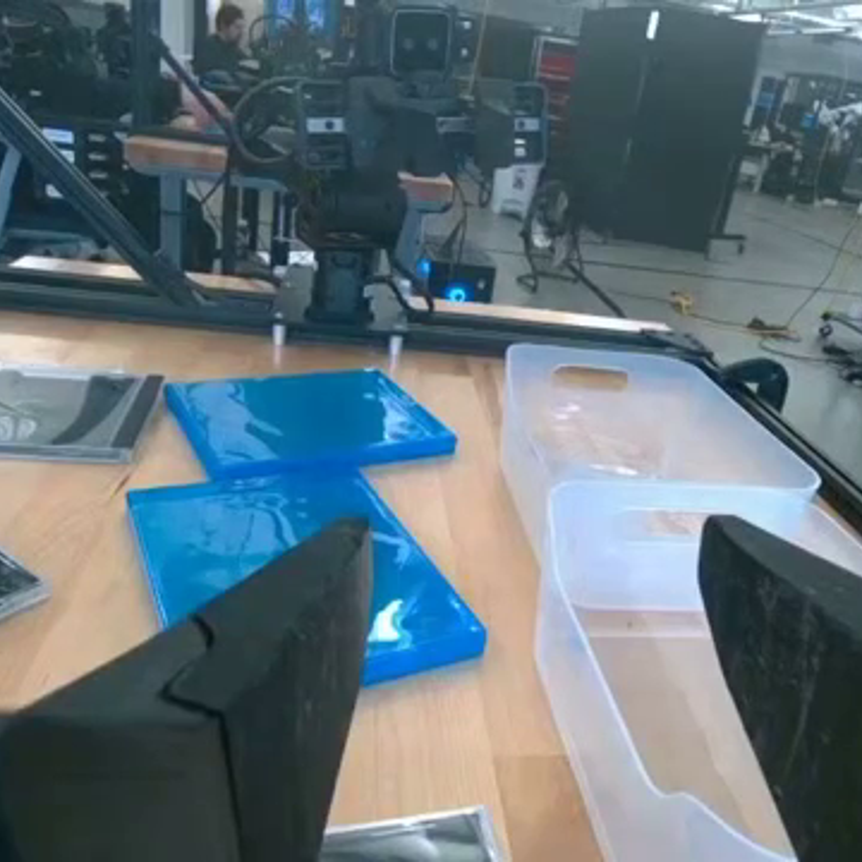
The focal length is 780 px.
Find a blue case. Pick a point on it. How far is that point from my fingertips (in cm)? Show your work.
Where the fingertips would meet: at (547, 560), depth ≈ 10.9 cm
Blue case: at (269, 427), depth ≈ 52.4 cm
Forward = object depth - fingertip depth = 52.4 - 10.9 = 41.5 cm
Right of the fingertips ≈ -14.7 cm
Down from the fingertips ≈ -1.9 cm
Distance = √(forward² + right² + down²) = √(41.5² + (-14.7)² + (-1.9)²) = 44.1 cm
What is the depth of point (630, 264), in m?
4.933
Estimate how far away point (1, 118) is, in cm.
62.5
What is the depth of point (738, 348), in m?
4.122
